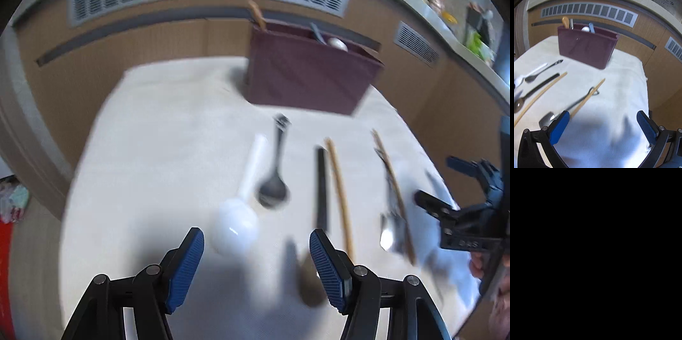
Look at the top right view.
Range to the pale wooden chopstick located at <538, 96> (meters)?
Around 0.138 meters
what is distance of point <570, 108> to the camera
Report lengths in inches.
Around 5.6 inches
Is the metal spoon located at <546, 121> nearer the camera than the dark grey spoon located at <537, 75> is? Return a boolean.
True
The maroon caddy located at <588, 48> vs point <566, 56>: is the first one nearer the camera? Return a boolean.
True
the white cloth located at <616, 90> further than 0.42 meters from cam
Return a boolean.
False
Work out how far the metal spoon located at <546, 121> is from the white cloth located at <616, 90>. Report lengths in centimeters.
Around 17.0 centimeters
